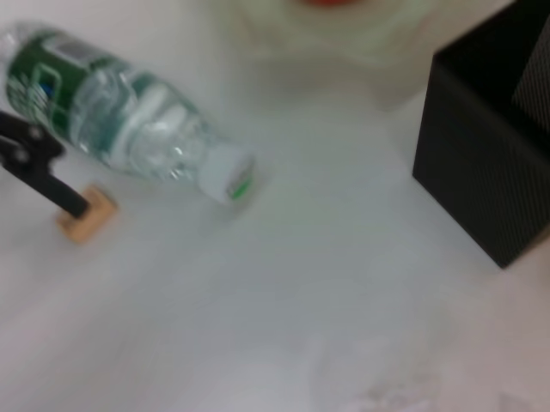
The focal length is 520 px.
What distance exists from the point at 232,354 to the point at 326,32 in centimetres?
20.7

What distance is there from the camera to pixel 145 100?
0.28 metres

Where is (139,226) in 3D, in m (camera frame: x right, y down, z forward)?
(-0.084, 0.011, 0.310)

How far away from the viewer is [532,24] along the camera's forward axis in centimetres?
21.8

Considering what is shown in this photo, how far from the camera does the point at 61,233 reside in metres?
0.32

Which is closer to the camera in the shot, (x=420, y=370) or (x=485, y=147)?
(x=485, y=147)

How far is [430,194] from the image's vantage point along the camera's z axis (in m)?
0.29

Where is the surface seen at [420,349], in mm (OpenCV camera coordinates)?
(69, 71, 259)

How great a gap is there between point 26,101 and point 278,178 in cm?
15.1

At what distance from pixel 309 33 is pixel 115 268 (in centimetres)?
19.1

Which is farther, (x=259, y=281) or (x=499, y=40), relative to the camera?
(x=259, y=281)

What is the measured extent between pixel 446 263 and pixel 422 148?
0.205 feet

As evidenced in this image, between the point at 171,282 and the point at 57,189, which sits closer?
the point at 57,189

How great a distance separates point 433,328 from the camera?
0.26 m

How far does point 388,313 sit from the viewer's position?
268 mm

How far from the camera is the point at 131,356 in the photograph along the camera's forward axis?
0.28 meters

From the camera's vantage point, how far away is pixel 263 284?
0.933 feet

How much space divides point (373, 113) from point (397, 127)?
0.056ft

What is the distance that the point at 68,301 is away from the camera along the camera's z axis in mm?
301

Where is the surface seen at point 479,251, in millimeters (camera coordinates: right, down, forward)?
(103, 23, 271)

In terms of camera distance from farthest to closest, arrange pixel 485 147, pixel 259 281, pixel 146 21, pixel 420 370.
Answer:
pixel 146 21 → pixel 259 281 → pixel 420 370 → pixel 485 147

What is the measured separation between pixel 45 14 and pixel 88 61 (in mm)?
136

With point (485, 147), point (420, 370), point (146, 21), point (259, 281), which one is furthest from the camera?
point (146, 21)
